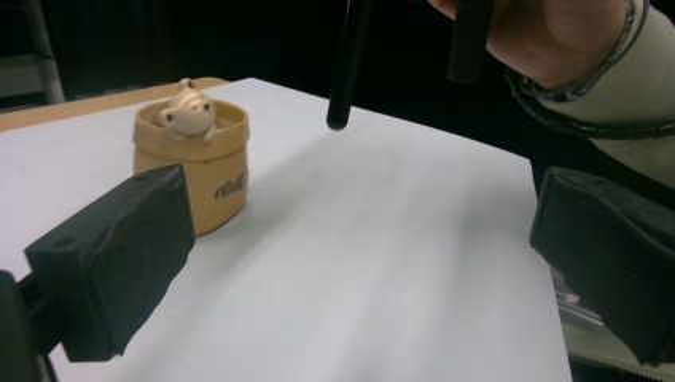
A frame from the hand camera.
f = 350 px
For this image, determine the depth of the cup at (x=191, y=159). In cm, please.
22.0 cm
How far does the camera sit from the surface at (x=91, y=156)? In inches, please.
12.7 in
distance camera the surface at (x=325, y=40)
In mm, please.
989 mm
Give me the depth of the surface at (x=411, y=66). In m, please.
0.827 m
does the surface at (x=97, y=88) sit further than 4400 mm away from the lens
No
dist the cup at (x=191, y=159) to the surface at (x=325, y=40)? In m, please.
0.875 m
